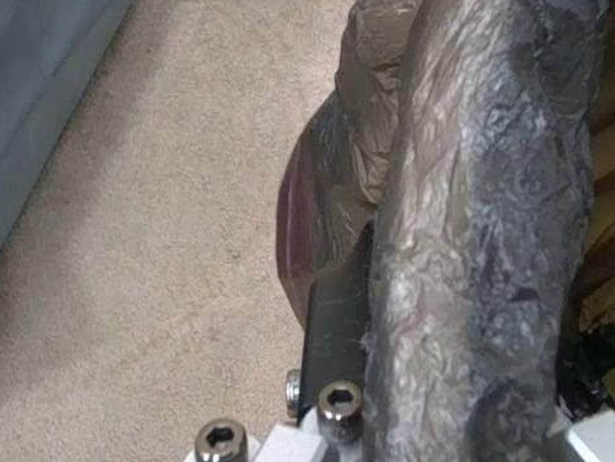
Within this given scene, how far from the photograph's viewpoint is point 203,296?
640 millimetres

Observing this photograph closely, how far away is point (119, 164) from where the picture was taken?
0.744m

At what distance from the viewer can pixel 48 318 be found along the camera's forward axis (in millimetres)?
641

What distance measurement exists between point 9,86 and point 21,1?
0.197ft

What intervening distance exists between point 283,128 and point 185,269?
18.1cm

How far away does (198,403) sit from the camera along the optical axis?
58.2 cm

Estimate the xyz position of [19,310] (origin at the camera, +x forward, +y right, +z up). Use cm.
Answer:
(64.9, -28.7, -6.0)

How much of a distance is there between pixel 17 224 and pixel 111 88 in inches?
7.13

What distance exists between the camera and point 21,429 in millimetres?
584

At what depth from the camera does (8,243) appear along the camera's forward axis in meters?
0.695

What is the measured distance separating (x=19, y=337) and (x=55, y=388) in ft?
0.212

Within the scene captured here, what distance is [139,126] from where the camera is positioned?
772 mm

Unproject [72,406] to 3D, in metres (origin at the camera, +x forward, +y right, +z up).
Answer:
(0.591, -0.213, -0.120)

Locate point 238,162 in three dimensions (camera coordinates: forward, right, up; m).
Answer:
(0.729, -0.077, 0.059)

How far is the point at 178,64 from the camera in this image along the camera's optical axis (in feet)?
2.711

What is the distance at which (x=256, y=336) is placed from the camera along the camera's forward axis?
0.611 meters
